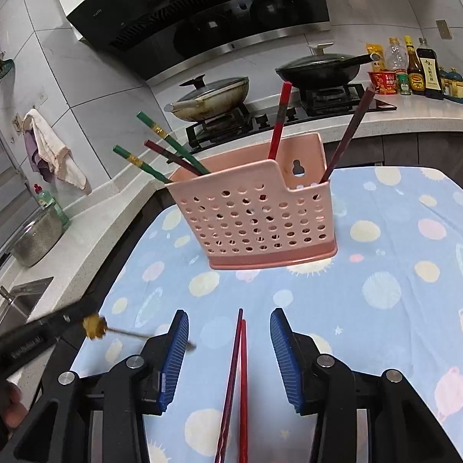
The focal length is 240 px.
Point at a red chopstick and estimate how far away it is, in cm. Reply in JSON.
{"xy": [285, 94], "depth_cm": 16.5}
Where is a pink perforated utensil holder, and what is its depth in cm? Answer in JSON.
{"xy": [260, 212], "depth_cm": 25.9}
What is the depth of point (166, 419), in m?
0.20
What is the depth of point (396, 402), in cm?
4.6
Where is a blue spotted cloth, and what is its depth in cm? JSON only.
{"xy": [422, 291], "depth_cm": 19.4}
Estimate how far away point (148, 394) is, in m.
0.06
